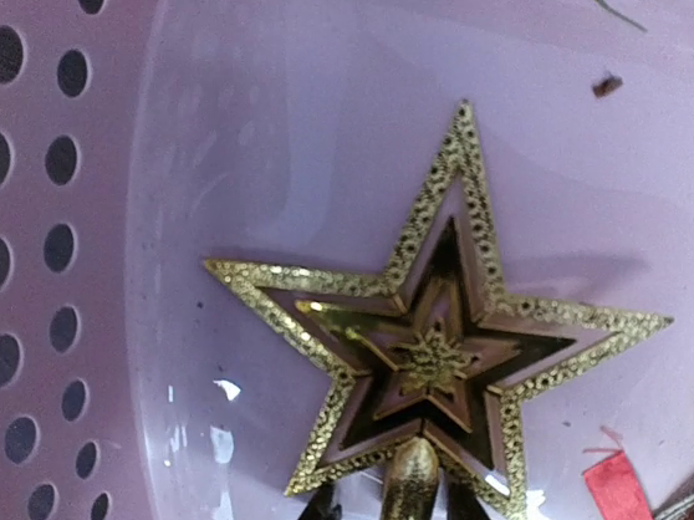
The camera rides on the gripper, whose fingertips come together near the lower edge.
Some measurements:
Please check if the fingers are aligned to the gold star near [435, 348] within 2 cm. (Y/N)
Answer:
N
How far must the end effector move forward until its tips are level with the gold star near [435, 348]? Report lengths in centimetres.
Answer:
0.7 cm
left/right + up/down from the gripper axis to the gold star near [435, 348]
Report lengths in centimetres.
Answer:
0.8 cm to the right, 4.1 cm up
